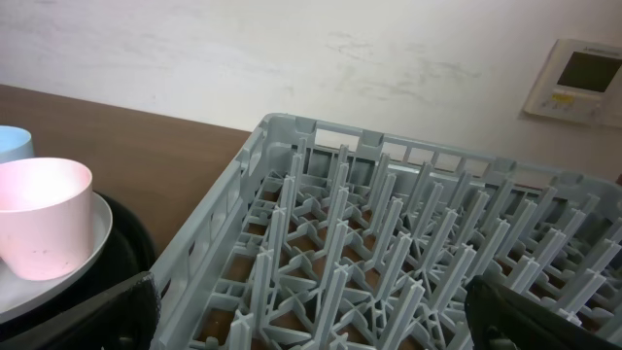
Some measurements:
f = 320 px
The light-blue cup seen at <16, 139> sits 344 mm from the gripper's fingertips.
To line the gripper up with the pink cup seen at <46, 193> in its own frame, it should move 233 mm to the left and 60 mm down.
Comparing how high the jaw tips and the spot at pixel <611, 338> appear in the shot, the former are higher.
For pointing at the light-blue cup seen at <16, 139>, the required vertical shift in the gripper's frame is down.
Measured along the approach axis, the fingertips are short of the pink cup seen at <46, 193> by 170 mm.
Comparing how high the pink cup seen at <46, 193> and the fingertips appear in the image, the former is higher.
